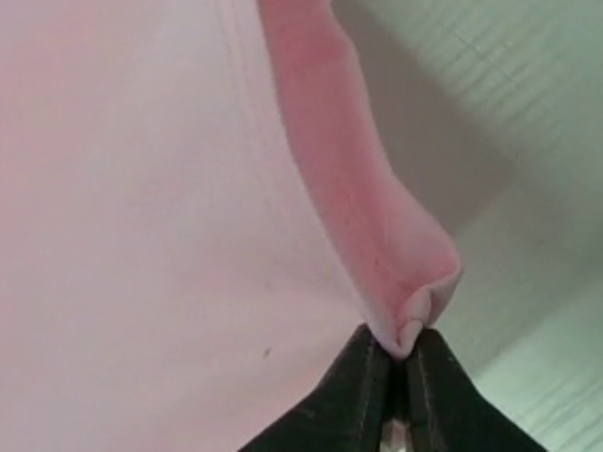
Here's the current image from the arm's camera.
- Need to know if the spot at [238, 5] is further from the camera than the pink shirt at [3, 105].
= no
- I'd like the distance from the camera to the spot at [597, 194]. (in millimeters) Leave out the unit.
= 207
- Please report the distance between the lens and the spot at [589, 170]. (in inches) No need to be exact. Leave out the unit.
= 8
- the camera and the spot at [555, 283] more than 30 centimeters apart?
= no
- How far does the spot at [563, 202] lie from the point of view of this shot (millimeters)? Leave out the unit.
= 210
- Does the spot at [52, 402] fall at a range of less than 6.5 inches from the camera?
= no
